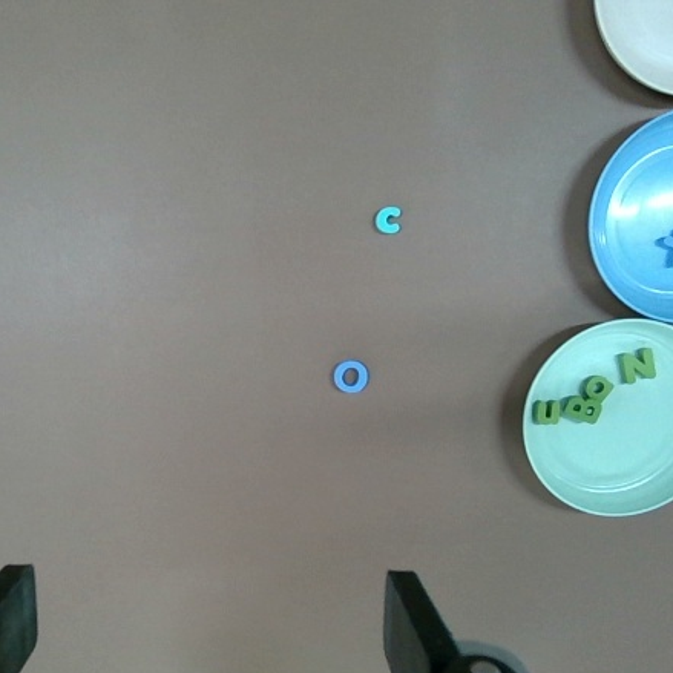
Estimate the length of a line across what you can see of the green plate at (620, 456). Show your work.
Actual span: about 19.8 cm
Edges: (624, 319), (624, 514)
Span in pixels = 514 - 319 = 195 px
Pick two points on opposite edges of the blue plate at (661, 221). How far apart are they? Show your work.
Actual span: about 18.8 cm
Edges: (661, 115), (661, 319)
Span in pixels = 319 - 115 = 204 px
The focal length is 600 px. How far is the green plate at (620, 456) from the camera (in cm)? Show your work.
Distance from the camera = focal length * actual span / span in pixels = 600 * 19.8 / 195 = 60.9 cm
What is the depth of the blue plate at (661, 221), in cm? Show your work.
Distance from the camera = focal length * actual span / span in pixels = 600 * 18.8 / 204 = 55.3 cm
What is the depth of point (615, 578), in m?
0.63
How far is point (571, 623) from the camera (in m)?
0.64
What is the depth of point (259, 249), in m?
0.58
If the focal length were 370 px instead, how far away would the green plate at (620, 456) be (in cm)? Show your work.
Distance from the camera = focal length * actual span / span in pixels = 370 * 19.8 / 195 = 37.6 cm
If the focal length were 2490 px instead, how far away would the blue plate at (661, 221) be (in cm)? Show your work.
Distance from the camera = focal length * actual span / span in pixels = 2490 * 18.8 / 204 = 229.5 cm
